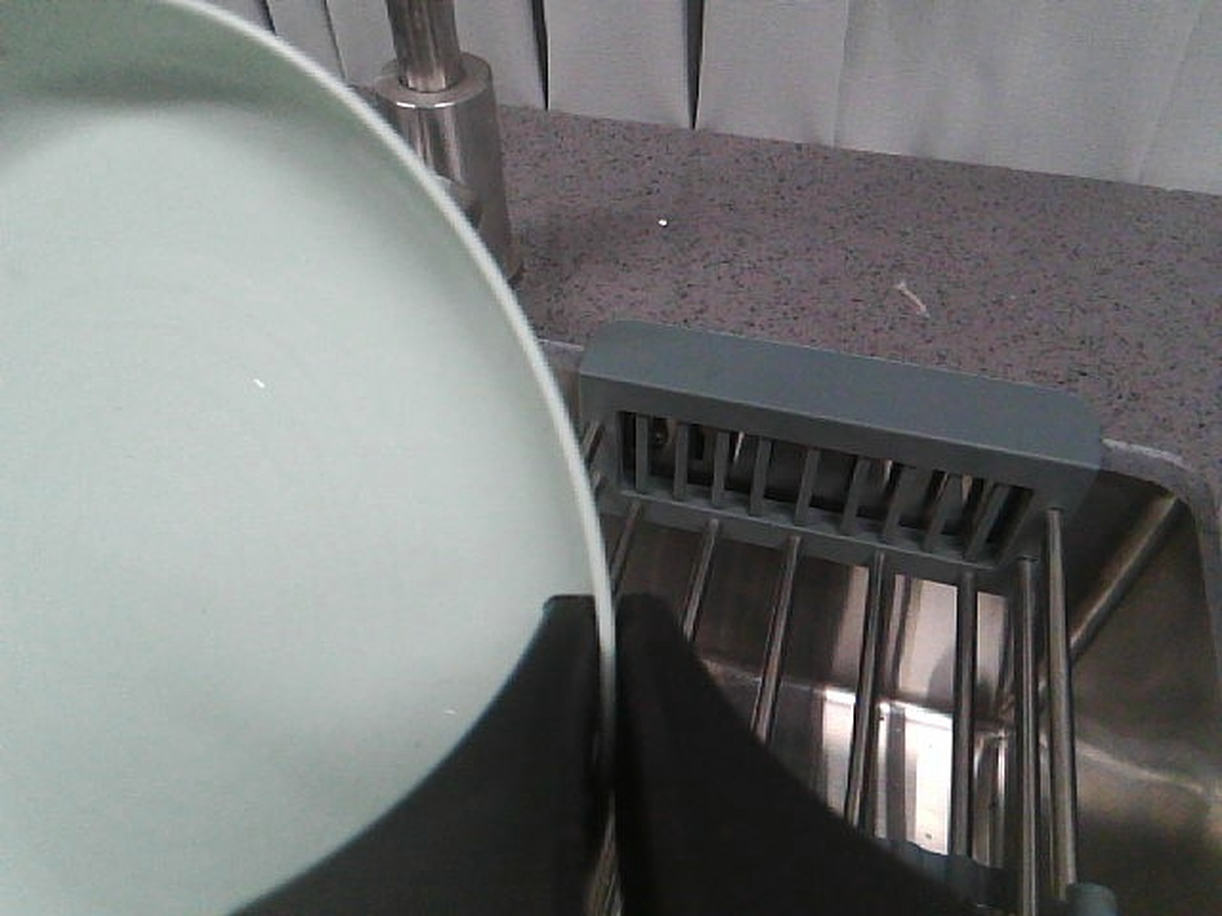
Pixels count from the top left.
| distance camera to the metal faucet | 34.5 cm |
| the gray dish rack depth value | 36.3 cm |
